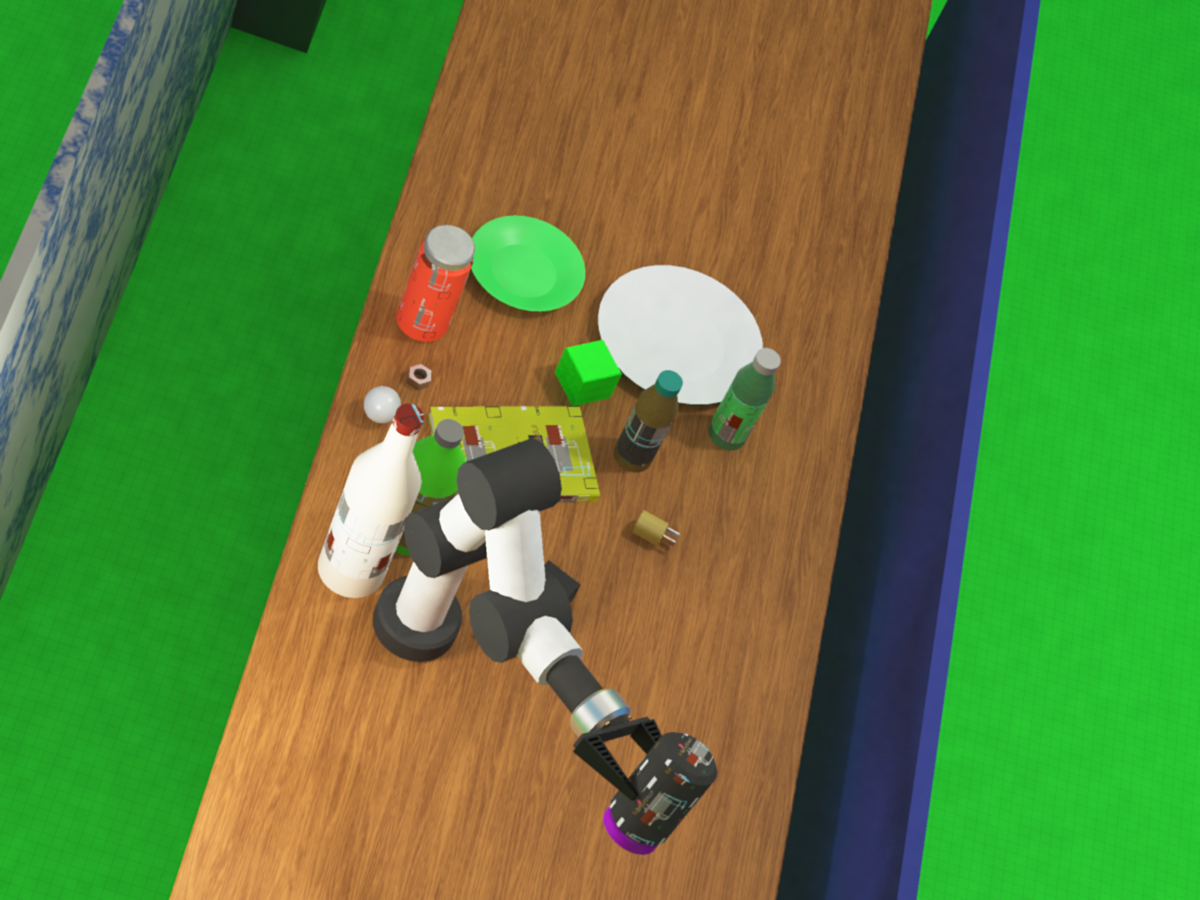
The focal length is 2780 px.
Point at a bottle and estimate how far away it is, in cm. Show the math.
Location: (373, 510)
Endpoints: (345, 486), (410, 512)
Apparent span = sqrt((410 - 345)^2 + (512 - 486)^2) = 70 px
Physical span ≈ 7.4 cm
Depth = focal length * physical span / apparent span = 2780 * 7.4 / 70 = 293.9 cm
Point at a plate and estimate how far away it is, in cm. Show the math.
Location: (678, 330)
Endpoints: (614, 283), (734, 376)
Apparent span = sqrt((734 - 614)^2 + (376 - 283)^2) = 152 px
Physical span ≈ 18.8 cm
Depth = focal length * physical span / apparent span = 2780 * 18.8 / 152 = 343.8 cm
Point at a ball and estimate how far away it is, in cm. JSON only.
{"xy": [381, 404], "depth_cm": 320.0}
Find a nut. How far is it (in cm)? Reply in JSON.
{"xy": [418, 382], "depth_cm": 326.4}
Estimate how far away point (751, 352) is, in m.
3.429
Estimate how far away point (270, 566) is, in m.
3.924
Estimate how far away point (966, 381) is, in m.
3.215
